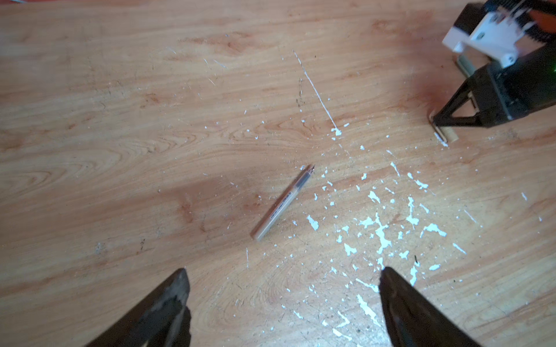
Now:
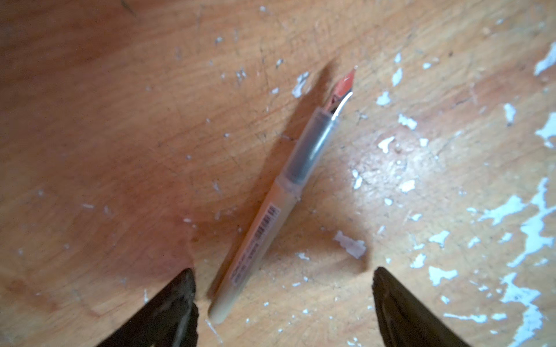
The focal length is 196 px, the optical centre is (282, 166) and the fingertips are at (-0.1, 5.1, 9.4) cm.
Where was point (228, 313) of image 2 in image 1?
[257, 245]
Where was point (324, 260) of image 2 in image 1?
[302, 227]
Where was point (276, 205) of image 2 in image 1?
[291, 192]
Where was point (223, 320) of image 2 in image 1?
[254, 249]
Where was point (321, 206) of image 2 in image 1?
[303, 203]
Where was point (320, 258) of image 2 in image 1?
[301, 226]
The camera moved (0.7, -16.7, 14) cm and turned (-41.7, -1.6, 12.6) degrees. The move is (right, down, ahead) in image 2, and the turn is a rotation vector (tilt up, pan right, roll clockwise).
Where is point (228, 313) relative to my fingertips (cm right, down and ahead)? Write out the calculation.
Match in image 1: (257, 245)
Lens distortion: small
With the camera's turn undone = (257, 245) rotated by (41.7, 1.6, -12.6) degrees = (265, 100)
Parallax in y = 100 - 313 = -213 px
Pixels from centre = 100 - 166 = -66 px
Depth = (focal length × move down - pixels from centre × move ahead) / parallax = (196 × (-16.7) - (-66) × 14) / (-213) = (-3273.2 - (-924)) / (-213) = -2349.2 / (-213) = 11.0 cm
Right of the camera ≈ -3.1 cm
Down from the camera ≈ 7.8 cm
From the fingertips = (right, down, depth) - fingertips = (-3.1, 7.8, 11.0) - (-0.1, 5.1, 9.4) = (-3.0, 2.7, 1.6) cm
Between the fingers? no
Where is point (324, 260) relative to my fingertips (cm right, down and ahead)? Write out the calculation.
Match in image 1: (302, 227)
Lens distortion: small
With the camera's turn undone = (302, 227) rotated by (41.7, 1.6, -12.6) degrees = (306, 71)
Parallax in y = 71 - 260 = -189 px
Pixels from centre = 71 - 166 = -95 px
Depth = (focal length × move down - pixels from centre × move ahead) / parallax = (196 × (-16.7) - (-95) × 14) / (-189) = (-3273.2 - (-1330)) / (-189) = -1943.2 / (-189) = 10.3 cm
Right of the camera ≈ 2.2 cm
Down from the camera ≈ 4.6 cm
From the fingertips = (right, down, depth) - fingertips = (2.2, 4.6, 10.3) - (-0.1, 5.1, 9.4) = (2.3, -0.5, 0.9) cm
Between the fingers? maybe
